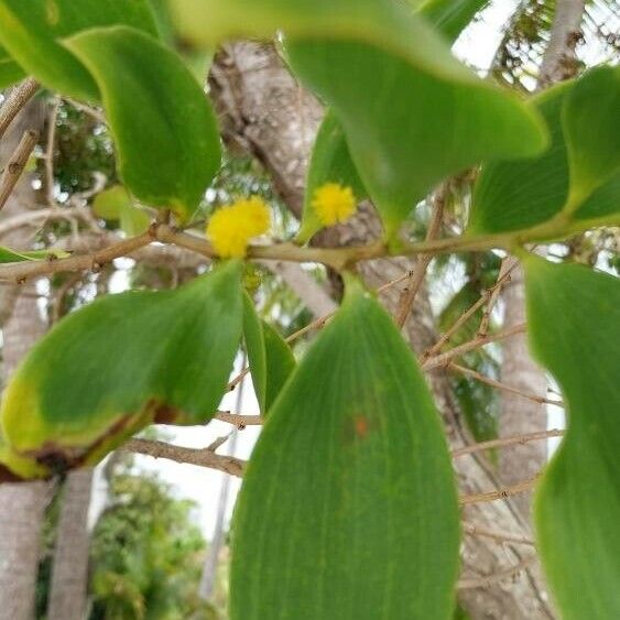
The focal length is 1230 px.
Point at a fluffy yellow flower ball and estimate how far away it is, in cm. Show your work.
Pixel: (238, 226)
Edges: (214, 247), (265, 203)
Size in pixels = sqrt((265 - 214)^2 + (247 - 203)^2) = 67 px
True size: about 1.3 cm
Depth = focal length * true size / size in pixels = 1230 * 1.3 / 67 = 23.9 cm
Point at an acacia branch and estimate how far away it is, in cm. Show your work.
Pixel: (186, 455)
Edges: (124, 444), (243, 467)
Size in pixels = sqrt((243 - 124)^2 + (467 - 444)^2) = 121 px
True size: about 3.4 cm
Depth = focal length * true size / size in pixels = 1230 * 3.4 / 121 = 34.6 cm
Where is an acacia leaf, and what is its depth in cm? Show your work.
Pixel: (152, 117)
Edges: (108, 29), (196, 207)
Size in pixels = sqrt((196 - 108)^2 + (207 - 29)^2) = 199 px
True size: about 3.7 cm
Depth = focal length * true size / size in pixels = 1230 * 3.7 / 199 = 22.9 cm
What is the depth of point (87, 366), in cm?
23.0
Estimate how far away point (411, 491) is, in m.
0.230
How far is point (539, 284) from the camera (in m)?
0.239
